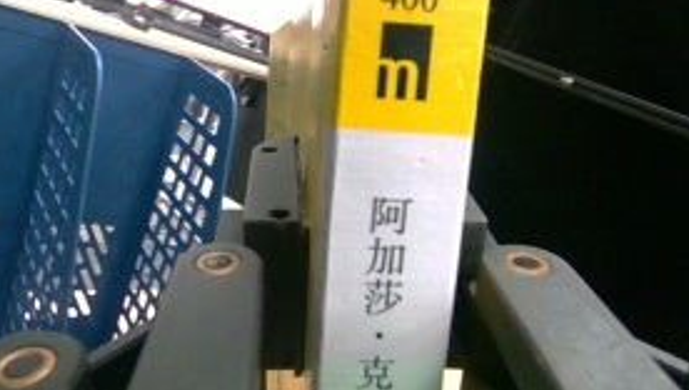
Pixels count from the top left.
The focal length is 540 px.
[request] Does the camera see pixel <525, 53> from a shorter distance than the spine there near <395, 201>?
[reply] No
